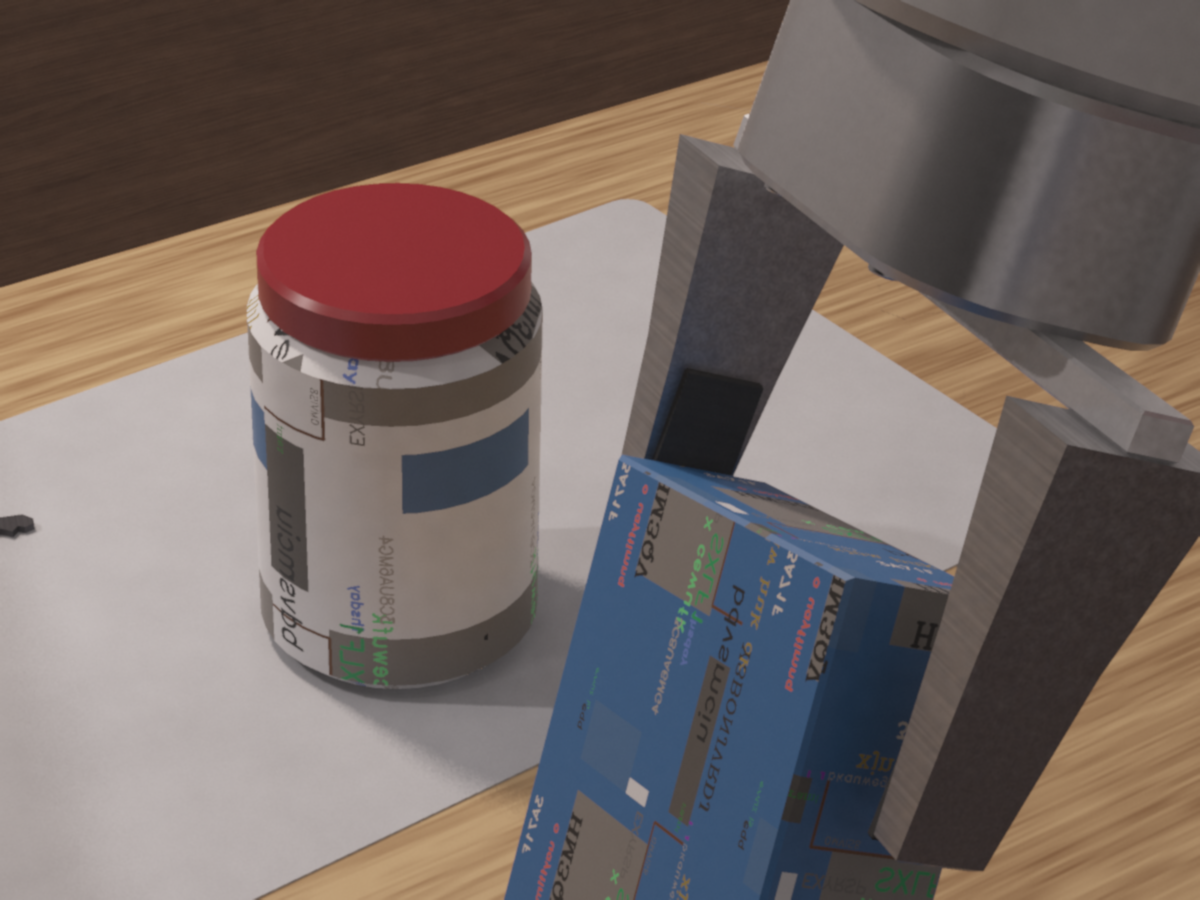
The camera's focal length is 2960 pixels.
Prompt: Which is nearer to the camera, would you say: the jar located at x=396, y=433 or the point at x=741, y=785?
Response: The point at x=741, y=785

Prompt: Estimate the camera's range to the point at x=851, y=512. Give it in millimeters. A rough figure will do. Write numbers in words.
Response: Nine hundred thirty-one millimetres

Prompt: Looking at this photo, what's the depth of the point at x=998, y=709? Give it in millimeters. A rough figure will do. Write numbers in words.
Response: Three hundred eighty-one millimetres

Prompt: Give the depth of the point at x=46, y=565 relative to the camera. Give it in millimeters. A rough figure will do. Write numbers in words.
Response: Eight hundred ninety-six millimetres

